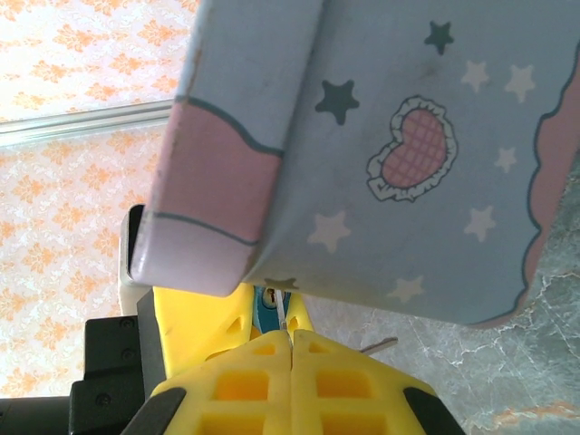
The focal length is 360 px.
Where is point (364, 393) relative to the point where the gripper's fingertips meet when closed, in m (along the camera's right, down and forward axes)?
(0.014, 0.000, -0.023)

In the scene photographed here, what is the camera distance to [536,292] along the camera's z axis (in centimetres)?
13.1

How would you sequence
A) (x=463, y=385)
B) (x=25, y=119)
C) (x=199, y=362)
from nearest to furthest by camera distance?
(x=199, y=362) → (x=463, y=385) → (x=25, y=119)

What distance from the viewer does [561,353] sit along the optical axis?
0.127 meters

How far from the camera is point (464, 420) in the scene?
0.191 m

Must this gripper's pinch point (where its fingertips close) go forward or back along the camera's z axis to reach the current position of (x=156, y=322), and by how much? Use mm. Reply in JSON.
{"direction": "forward", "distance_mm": 31}

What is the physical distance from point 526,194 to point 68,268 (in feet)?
2.559

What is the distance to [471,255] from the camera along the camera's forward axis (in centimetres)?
6.4

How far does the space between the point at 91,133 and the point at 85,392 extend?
735 mm

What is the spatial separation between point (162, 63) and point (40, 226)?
0.392 meters

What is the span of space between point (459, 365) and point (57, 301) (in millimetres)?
712

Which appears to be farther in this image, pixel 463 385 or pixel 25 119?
pixel 25 119

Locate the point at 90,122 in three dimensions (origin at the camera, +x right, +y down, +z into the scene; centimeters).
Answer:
(-42.3, -19.1, 73.1)

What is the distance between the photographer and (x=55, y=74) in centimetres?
60.9

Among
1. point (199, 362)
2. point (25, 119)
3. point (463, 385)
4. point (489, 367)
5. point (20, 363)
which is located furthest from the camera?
point (25, 119)

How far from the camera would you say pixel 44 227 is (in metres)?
0.681

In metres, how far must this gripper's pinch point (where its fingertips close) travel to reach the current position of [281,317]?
0.020

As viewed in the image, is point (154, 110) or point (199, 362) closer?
point (199, 362)

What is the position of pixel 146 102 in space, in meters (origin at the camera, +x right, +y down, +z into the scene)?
(-0.316, -0.239, 0.755)

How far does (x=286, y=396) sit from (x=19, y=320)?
774 millimetres

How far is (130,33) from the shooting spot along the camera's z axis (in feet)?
1.864

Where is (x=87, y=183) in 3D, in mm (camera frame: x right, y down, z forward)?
(-422, -63, 720)

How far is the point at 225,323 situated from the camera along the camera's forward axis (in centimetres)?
10.7

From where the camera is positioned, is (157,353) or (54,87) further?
(54,87)

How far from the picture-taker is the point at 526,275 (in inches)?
2.66

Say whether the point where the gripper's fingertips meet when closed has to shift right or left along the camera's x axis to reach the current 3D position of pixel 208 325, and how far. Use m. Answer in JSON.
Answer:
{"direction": "left", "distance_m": 0.026}

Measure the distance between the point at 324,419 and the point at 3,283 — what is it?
0.800 metres
